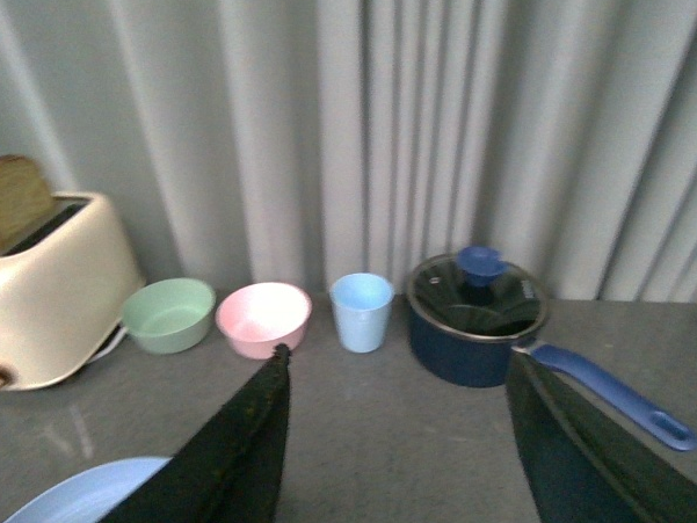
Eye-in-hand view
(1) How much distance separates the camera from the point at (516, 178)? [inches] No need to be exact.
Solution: The camera is 23 in from the point at (516, 178).
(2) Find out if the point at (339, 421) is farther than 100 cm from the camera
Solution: nope
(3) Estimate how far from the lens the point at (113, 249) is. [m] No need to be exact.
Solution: Roughly 0.61 m from the viewpoint.
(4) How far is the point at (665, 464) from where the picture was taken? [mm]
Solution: Looks like 66 mm.
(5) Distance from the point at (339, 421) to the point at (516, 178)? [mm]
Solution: ~376 mm
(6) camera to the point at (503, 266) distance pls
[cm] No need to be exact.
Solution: I'd say 52 cm.
